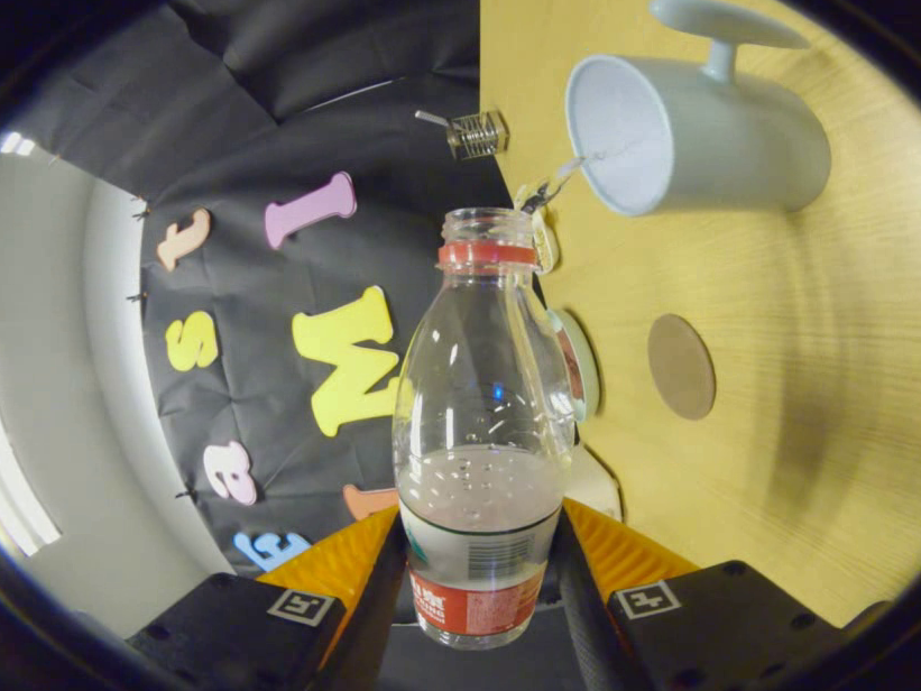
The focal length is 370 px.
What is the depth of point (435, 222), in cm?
82.9
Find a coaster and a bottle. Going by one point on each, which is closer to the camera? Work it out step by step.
Coaster: at (681, 366), depth ≈ 27.8 cm
Bottle: at (480, 414), depth ≈ 9.8 cm
Depths: 9.8 < 27.8
Closer: bottle
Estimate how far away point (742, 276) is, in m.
0.18
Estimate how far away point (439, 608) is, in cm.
10.6
